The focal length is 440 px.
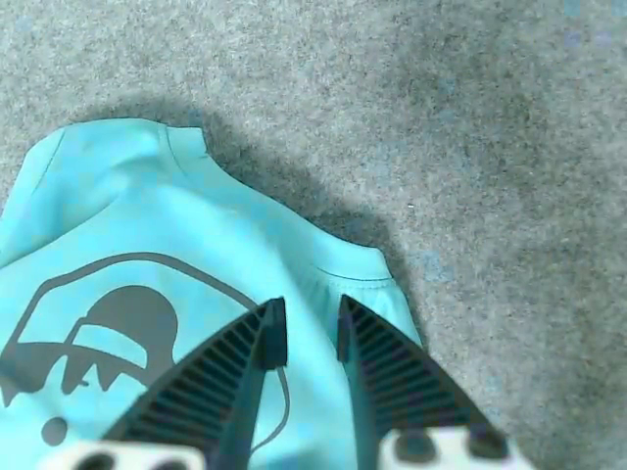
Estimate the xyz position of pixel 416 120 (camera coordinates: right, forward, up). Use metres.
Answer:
(0.058, 0.245, 0.064)

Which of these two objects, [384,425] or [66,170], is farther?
[66,170]

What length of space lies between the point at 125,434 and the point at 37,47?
28.1 centimetres

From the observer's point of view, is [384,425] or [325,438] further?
[325,438]

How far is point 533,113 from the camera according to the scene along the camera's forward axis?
0.236 metres

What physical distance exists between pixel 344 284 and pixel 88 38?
0.213 metres

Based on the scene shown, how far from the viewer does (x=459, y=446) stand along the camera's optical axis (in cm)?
7.4

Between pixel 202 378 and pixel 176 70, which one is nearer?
pixel 202 378

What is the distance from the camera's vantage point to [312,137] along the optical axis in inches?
9.99

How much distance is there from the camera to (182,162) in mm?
224

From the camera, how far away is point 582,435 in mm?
250

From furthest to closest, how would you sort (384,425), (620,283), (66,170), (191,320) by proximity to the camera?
1. (620,283)
2. (66,170)
3. (191,320)
4. (384,425)

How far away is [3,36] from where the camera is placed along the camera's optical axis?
0.904 ft

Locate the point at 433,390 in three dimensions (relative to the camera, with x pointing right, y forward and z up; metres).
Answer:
(0.025, 0.091, -0.031)

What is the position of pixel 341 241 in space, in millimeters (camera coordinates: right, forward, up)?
(15, 225, -2)

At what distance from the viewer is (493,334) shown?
251 mm

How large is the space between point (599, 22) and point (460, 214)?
0.120 metres

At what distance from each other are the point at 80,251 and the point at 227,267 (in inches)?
2.37

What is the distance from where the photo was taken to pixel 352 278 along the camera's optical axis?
8.78 inches

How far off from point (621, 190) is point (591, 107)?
0.047 m

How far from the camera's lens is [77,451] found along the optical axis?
0.238ft

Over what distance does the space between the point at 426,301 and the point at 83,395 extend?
176 millimetres

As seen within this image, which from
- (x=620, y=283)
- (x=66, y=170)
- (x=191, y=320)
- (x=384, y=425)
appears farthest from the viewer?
(x=620, y=283)
